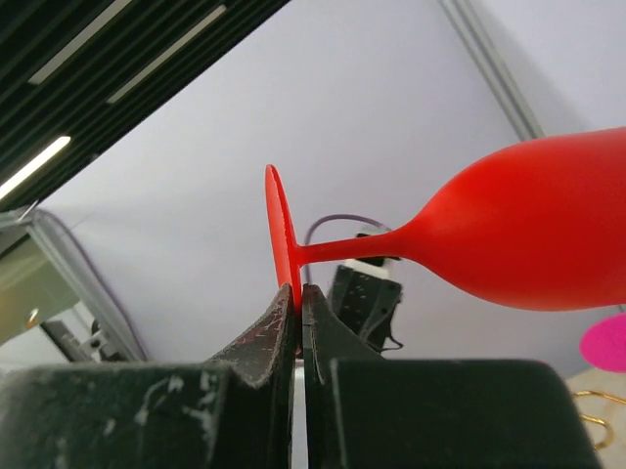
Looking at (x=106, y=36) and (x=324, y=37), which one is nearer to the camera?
(x=324, y=37)

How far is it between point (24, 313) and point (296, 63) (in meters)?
4.02

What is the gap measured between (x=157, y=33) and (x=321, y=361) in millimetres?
3097

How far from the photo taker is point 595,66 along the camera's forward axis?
0.48 meters

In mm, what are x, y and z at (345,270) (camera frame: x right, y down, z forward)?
(39, 39, 460)

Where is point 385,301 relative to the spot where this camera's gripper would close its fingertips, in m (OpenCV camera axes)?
(0.084, 0.050, 0.275)

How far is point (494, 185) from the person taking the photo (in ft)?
0.41

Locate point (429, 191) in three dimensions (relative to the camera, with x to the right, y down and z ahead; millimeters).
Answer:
(237, -95, 777)

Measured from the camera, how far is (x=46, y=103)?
2.52m

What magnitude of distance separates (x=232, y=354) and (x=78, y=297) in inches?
40.39

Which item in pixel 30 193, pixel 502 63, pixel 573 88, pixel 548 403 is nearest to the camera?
pixel 548 403

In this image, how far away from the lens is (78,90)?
260.0cm

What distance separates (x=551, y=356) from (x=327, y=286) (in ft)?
1.66

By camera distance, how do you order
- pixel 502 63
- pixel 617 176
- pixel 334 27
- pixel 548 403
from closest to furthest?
pixel 548 403 → pixel 617 176 → pixel 502 63 → pixel 334 27

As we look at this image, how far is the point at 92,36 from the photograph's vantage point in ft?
7.36

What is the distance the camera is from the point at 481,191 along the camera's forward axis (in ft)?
0.42

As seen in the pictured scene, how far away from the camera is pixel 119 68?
2694 millimetres

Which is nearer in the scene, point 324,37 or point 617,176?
point 617,176

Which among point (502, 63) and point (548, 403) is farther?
point (502, 63)

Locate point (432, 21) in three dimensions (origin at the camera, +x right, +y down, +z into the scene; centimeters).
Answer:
(22.3, -40.4, 70.6)

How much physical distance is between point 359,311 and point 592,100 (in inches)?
17.20

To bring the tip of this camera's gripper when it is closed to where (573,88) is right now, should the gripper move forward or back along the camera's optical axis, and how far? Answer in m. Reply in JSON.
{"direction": "forward", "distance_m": 0.395}

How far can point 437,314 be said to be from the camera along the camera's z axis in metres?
0.83

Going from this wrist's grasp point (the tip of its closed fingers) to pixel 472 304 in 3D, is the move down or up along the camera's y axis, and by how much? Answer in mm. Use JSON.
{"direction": "down", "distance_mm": 123}

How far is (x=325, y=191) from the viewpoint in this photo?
0.81 metres

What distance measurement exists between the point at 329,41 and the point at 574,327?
77.4 cm

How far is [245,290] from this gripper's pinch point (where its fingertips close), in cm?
76.1
